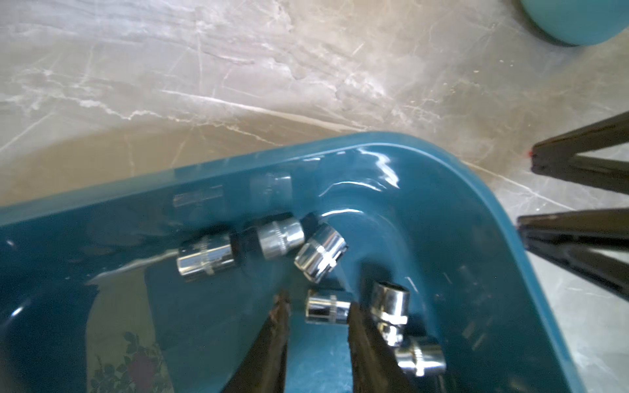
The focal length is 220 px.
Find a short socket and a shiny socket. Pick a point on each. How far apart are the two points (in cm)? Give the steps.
Short socket: at (280, 235), depth ~ 11.4 cm
Shiny socket: at (324, 249), depth ~ 11.5 cm
Difference in the image plane ~ 2.4 cm
Depth difference = 11.5 - 11.4 = 0.1 cm
Total distance = sqrt(difference in the image plane**2 + depth difference**2) = sqrt(2.4**2 + 0.1**2) = 2.4 cm
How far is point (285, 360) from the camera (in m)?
0.09
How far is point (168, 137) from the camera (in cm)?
13.3
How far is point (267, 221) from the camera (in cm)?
12.2
